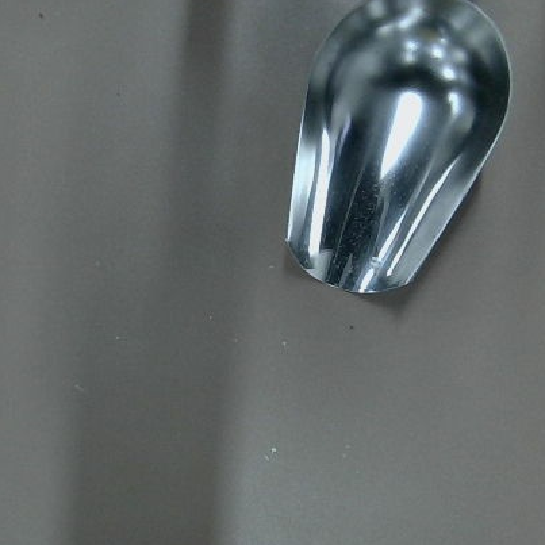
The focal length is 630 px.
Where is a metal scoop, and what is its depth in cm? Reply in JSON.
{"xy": [411, 79], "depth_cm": 31.1}
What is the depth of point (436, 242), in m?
0.34
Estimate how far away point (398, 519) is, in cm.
34.1
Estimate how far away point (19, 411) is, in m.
0.36
